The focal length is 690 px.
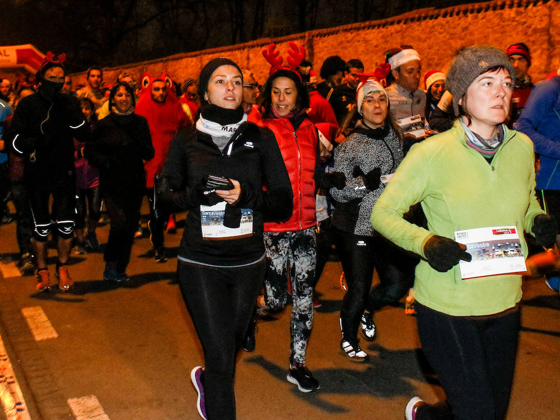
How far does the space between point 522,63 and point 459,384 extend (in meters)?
5.43

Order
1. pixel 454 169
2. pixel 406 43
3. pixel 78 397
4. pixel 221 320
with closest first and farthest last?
pixel 454 169 → pixel 221 320 → pixel 78 397 → pixel 406 43

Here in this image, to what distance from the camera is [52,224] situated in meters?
7.63

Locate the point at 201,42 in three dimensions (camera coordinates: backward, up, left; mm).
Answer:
(-47062, 11404, 5328)

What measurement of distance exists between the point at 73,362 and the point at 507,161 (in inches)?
151

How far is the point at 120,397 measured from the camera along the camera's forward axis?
15.4ft

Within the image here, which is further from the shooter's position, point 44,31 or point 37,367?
point 44,31

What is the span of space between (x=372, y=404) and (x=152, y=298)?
11.0 feet

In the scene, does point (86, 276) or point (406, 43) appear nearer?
point (86, 276)

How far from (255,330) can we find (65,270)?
9.42ft

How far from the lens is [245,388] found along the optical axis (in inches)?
189

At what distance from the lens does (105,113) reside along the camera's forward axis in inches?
383

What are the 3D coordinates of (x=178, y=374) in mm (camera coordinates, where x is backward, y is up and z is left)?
(-5068, -1207, 743)

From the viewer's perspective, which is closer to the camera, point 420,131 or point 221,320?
point 221,320

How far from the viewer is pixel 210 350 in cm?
344

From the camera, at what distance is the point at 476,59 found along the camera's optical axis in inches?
109

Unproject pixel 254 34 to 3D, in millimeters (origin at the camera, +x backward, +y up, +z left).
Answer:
(-42944, 10912, 1576)

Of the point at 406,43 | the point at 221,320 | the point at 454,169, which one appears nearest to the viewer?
the point at 454,169

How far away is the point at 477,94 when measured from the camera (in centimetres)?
281

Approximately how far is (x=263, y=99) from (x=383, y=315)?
243 cm

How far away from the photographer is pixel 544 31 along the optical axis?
1345cm

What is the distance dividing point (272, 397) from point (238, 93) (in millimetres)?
2107

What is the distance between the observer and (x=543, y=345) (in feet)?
17.8
